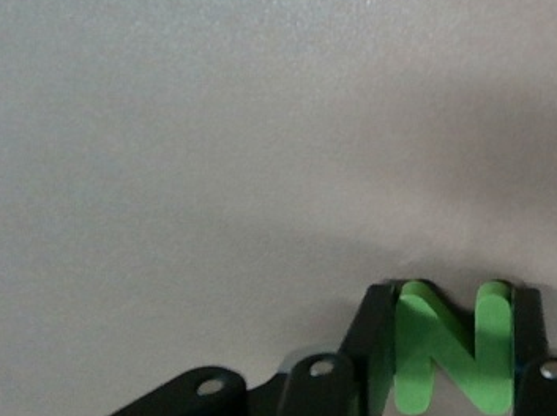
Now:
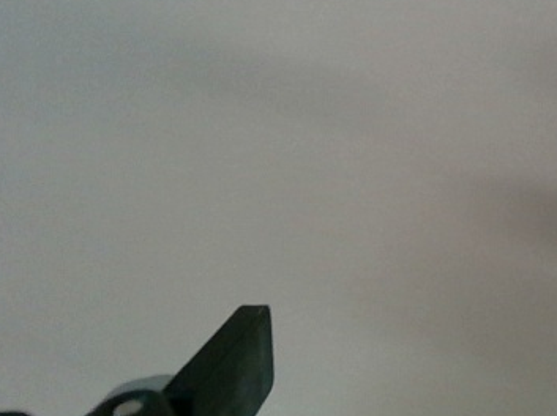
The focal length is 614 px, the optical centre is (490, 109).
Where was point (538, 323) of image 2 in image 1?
out of view
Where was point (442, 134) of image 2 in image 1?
out of view
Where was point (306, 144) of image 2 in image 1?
out of view
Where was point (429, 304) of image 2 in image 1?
out of view
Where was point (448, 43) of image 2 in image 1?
out of view
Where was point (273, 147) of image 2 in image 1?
out of view
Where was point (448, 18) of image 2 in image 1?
out of view
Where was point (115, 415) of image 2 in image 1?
on the gripper
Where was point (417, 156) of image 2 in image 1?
out of view
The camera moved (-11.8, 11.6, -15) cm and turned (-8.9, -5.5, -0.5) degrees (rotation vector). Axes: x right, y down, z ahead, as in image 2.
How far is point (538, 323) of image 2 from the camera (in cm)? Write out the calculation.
Match in image 1: out of view, so can't triangulate
Depth by eye ≈ 38.7 cm
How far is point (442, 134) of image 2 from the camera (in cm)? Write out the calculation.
Match in image 1: out of view, so can't triangulate
Depth by eye ≈ 36.2 cm
